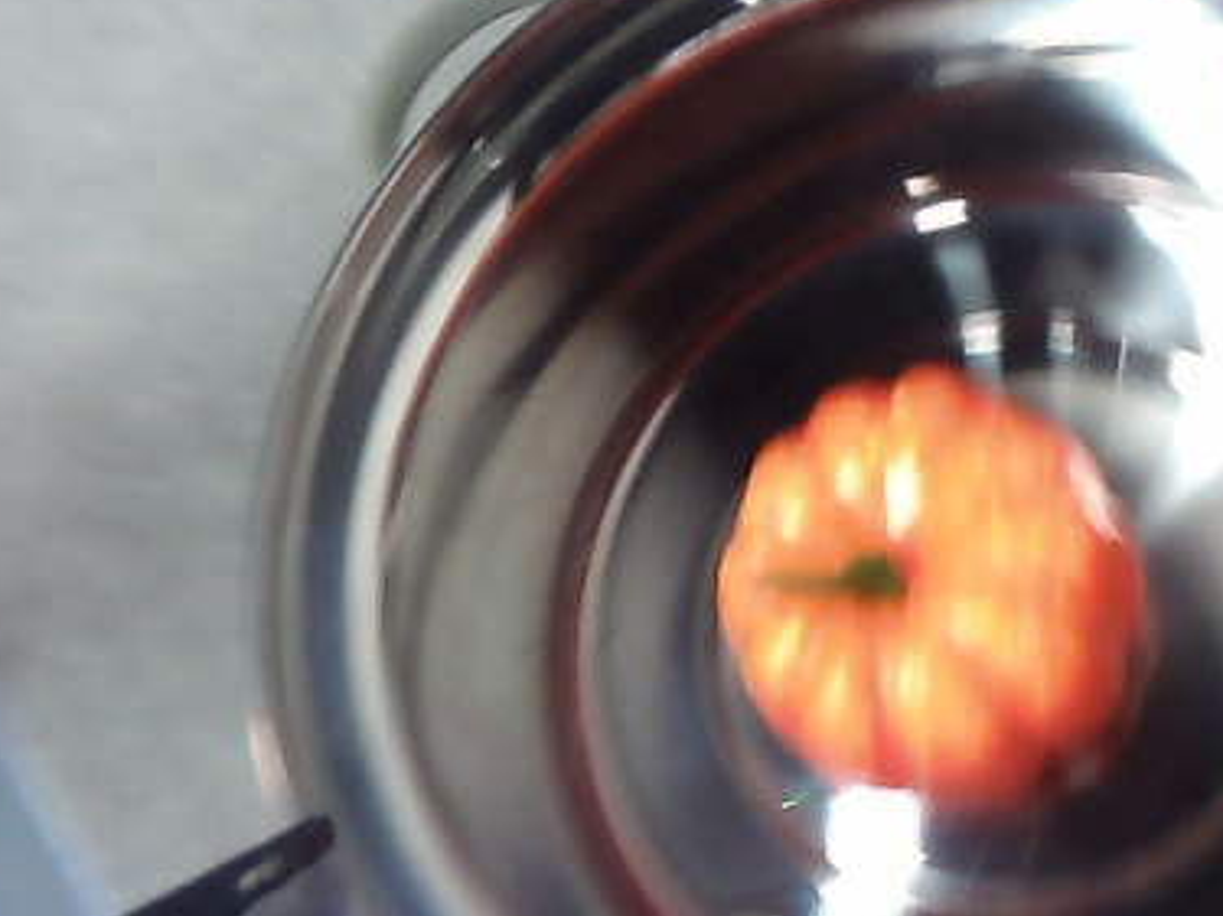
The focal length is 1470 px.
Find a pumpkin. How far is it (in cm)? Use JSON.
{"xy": [934, 588], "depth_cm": 25.0}
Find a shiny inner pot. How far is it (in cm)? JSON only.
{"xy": [412, 444], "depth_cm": 27.0}
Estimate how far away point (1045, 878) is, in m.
0.309
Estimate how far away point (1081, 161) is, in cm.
30.6
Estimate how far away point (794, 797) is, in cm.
31.8
